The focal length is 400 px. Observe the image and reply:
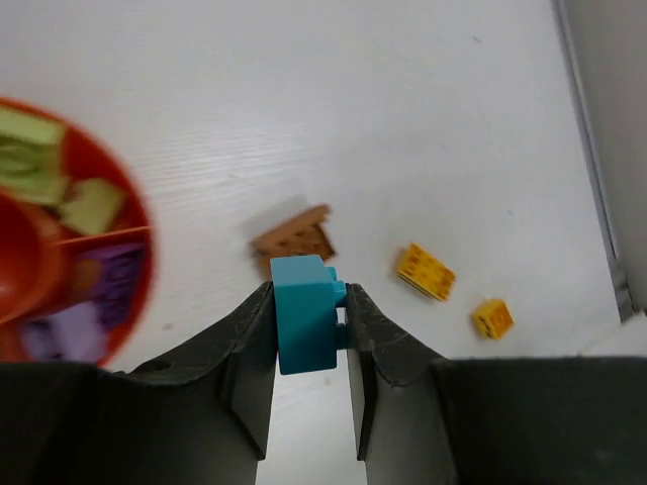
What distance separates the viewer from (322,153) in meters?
0.36

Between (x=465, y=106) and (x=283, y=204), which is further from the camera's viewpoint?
(x=465, y=106)

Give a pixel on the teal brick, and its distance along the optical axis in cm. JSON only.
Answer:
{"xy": [302, 325], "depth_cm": 12.6}

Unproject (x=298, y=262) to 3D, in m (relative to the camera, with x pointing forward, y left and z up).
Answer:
(0.147, 0.010, -0.005)

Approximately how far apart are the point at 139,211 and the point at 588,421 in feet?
0.71

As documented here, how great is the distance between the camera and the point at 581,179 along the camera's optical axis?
1.750 feet

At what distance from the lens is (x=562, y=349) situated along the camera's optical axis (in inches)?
19.51

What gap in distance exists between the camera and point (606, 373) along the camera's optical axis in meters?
0.03

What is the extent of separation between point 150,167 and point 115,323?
0.13m

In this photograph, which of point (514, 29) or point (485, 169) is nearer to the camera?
point (485, 169)

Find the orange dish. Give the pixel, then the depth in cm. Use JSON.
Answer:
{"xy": [139, 273], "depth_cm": 22.4}

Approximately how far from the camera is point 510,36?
0.48 meters

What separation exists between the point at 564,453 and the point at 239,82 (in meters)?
0.35

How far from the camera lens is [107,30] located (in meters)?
0.28

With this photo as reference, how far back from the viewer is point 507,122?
0.47 meters

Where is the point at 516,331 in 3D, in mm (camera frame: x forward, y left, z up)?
(459, -222, -98)

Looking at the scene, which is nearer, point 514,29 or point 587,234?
point 514,29

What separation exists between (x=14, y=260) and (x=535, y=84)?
1.864ft

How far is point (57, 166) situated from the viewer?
7.60 inches
